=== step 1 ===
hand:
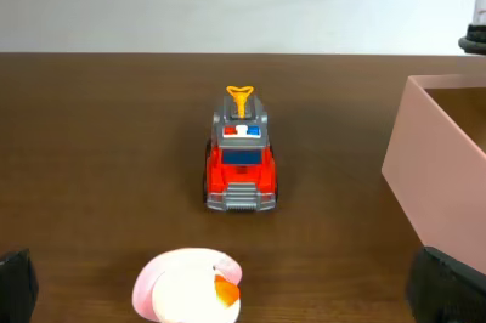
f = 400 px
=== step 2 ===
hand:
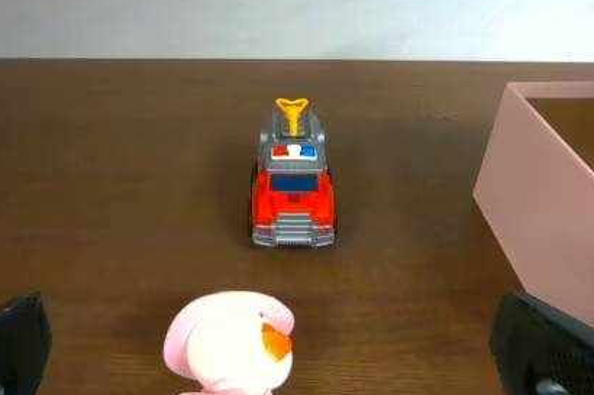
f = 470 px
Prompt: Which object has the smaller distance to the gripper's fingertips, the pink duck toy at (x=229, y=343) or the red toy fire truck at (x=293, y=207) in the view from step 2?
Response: the pink duck toy

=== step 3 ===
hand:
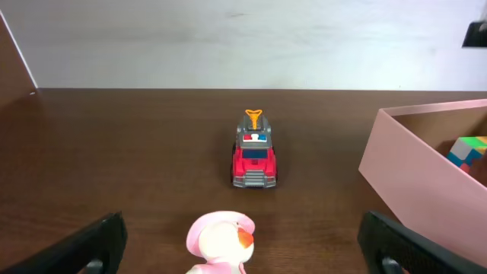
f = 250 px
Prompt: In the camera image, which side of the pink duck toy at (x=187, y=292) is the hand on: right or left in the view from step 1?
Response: right

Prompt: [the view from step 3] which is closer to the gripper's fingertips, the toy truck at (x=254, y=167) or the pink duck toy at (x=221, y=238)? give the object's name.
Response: the pink duck toy

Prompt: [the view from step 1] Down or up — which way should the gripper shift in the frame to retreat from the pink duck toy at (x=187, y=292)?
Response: up

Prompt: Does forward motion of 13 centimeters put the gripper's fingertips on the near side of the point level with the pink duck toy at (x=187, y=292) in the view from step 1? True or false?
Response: false

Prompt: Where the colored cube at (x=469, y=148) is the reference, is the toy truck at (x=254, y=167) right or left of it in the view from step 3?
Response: left

